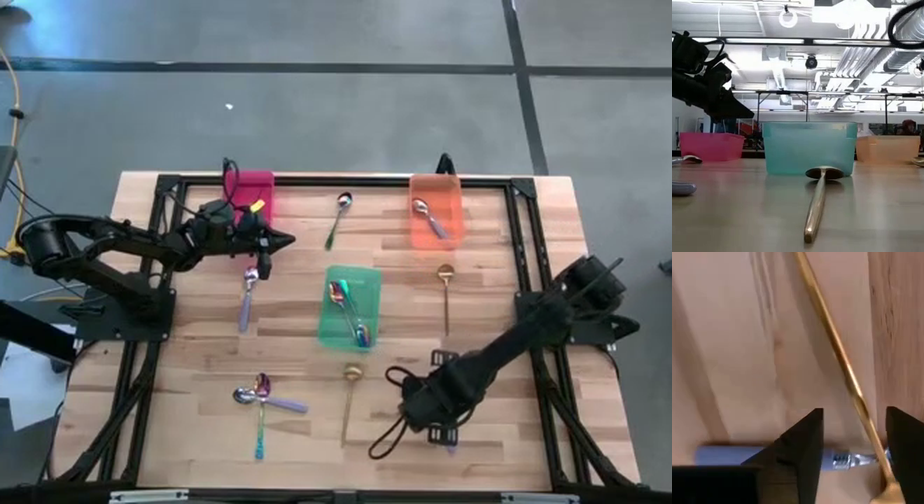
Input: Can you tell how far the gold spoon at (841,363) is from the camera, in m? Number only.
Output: 0.110
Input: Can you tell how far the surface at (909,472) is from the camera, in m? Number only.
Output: 0.074
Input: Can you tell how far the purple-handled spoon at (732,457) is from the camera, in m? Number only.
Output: 0.138
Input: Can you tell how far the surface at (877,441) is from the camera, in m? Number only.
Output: 0.120
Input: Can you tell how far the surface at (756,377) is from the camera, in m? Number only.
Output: 0.122
